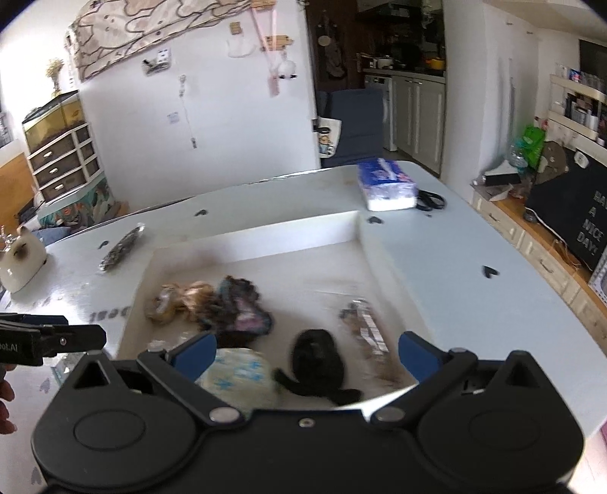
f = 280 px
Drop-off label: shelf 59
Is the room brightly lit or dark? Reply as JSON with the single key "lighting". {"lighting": "bright"}
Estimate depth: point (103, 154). 1.129 m
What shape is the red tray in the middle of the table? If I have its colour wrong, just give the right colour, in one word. White
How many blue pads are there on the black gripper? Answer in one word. Two
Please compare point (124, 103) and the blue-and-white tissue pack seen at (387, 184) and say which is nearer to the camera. the blue-and-white tissue pack seen at (387, 184)
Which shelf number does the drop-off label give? The label gives shelf 59.
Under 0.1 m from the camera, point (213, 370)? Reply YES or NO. NO
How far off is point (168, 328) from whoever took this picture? 0.330 m
